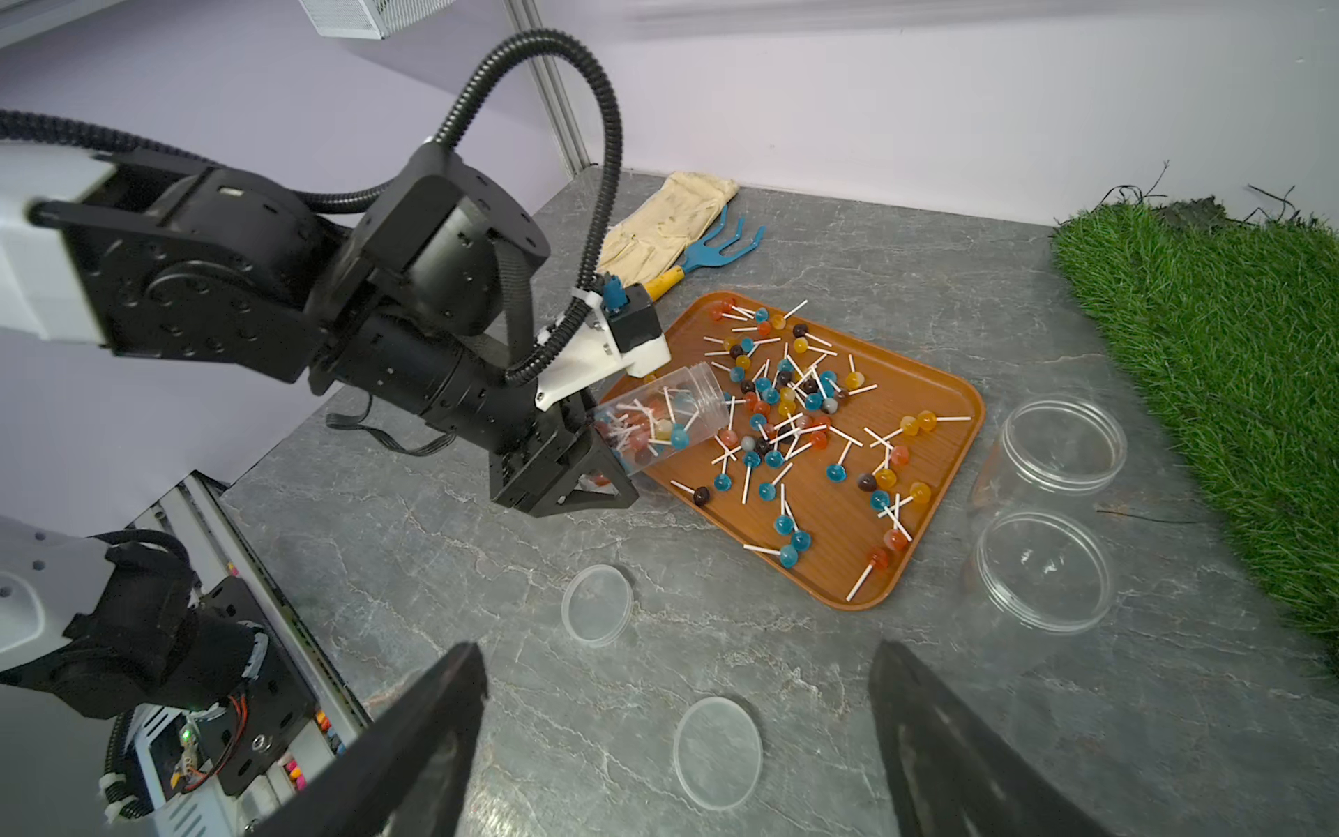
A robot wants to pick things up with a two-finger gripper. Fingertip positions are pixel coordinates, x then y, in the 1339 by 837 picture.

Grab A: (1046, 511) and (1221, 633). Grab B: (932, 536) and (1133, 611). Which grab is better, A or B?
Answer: B

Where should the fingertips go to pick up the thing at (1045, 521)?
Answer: [[955, 530], [1107, 654]]

